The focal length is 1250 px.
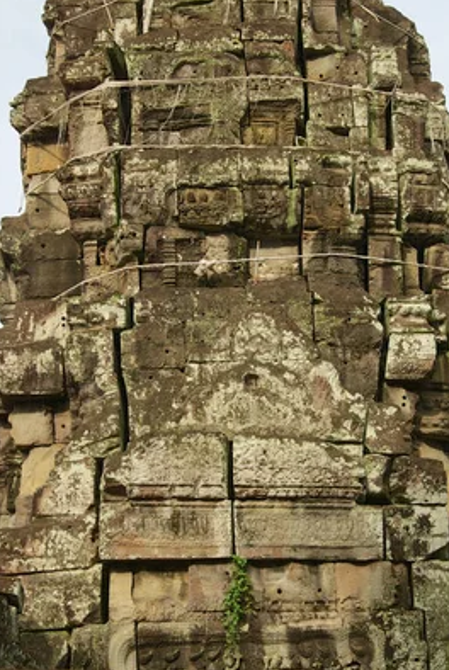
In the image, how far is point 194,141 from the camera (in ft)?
34.7

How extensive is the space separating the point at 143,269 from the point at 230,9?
2.96m

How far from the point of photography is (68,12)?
11.9 metres

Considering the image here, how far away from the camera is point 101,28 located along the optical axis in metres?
11.6

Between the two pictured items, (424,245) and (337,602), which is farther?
(424,245)

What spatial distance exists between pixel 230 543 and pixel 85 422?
147 cm

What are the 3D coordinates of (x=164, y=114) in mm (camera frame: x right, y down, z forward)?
(-520, -1896, 10716)

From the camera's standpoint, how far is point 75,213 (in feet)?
33.8

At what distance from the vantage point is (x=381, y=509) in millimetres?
8954

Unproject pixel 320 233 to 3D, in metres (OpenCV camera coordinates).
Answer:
(0.78, -0.83, 10.16)

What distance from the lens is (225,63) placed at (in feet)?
35.7

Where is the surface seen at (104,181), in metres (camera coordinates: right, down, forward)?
(-0.98, -1.26, 10.20)

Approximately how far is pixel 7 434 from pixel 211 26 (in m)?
4.07

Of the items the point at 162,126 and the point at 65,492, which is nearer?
the point at 65,492

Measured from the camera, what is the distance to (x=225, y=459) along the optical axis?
889 cm

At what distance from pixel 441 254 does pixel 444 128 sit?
4.82 feet

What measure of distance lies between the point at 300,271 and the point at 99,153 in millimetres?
1947

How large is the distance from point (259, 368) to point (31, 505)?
2.02 m

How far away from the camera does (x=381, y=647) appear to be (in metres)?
8.59

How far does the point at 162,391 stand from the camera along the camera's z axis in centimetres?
921
